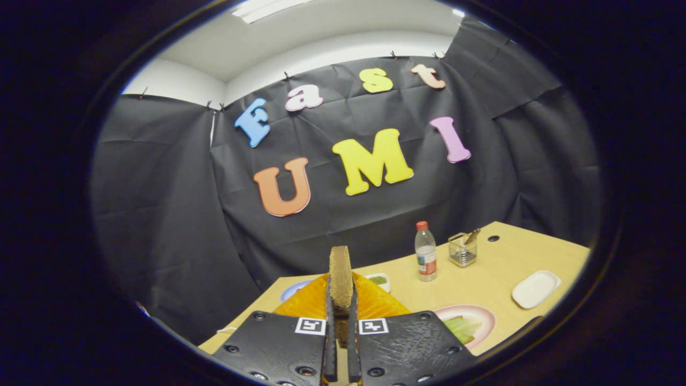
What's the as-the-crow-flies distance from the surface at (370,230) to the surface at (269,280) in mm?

675 mm

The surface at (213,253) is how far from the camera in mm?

635 mm

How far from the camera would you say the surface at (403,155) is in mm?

851 mm

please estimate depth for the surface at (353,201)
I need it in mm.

863 mm

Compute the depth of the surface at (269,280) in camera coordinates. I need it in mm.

814 mm

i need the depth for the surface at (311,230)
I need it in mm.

853 mm

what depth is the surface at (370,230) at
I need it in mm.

846 mm

